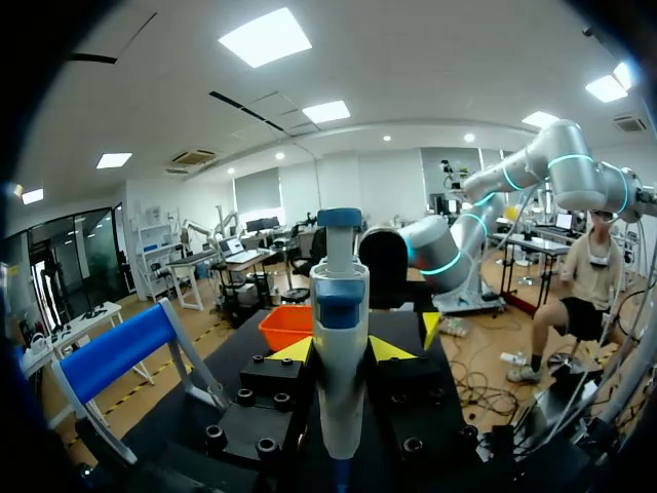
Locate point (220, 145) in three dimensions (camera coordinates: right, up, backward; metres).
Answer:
(-2.118, 1.984, -3.087)

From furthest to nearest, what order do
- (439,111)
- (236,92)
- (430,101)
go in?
(439,111), (430,101), (236,92)

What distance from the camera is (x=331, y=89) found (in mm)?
2056

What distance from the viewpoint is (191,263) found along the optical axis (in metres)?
2.558

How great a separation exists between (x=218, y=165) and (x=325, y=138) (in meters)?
2.395

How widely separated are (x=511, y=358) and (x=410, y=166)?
481.0 cm

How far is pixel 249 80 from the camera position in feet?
4.995

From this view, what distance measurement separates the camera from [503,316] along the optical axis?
170.2cm

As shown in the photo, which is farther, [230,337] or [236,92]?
[236,92]

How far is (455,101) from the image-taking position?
86.61 inches

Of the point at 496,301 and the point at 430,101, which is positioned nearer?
the point at 496,301

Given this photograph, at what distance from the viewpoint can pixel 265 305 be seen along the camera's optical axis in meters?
2.697

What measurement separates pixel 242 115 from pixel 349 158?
3.150 meters

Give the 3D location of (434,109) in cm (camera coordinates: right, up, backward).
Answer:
(149.5, 231.1, -260.0)

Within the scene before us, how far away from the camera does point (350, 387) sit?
118 mm

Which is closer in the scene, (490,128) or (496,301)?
(496,301)

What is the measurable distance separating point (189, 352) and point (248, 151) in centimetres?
441.0

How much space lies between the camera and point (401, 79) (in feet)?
5.967

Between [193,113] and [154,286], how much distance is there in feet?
10.820

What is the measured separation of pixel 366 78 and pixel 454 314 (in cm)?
272.4

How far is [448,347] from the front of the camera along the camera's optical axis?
151.2 cm

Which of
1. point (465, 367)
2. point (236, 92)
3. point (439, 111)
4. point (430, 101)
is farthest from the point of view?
point (439, 111)

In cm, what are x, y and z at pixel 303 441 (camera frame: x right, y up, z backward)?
(-6.5, -33.6, -28.8)
